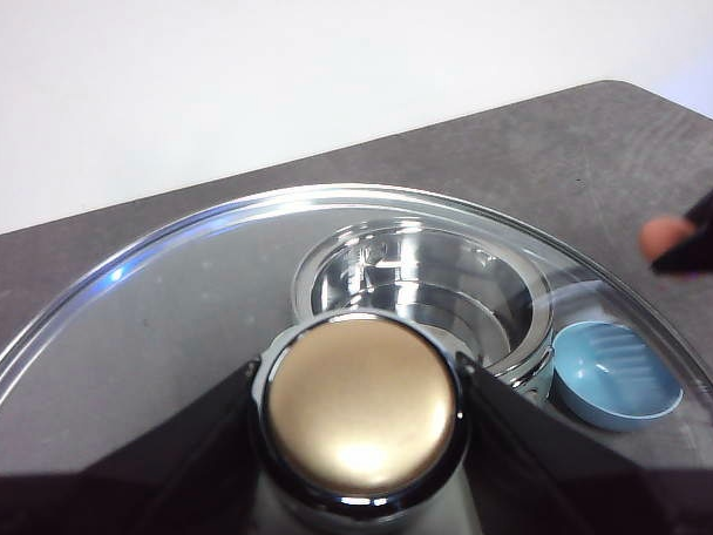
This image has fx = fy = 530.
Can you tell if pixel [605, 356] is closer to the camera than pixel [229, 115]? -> yes
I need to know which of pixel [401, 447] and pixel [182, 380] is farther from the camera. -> pixel [182, 380]
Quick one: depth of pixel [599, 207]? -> 0.789 m
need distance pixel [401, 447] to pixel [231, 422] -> 0.031 m
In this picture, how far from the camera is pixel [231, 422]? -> 0.098 m
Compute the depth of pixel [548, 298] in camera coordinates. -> 0.475 m
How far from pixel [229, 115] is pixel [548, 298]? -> 0.584 m
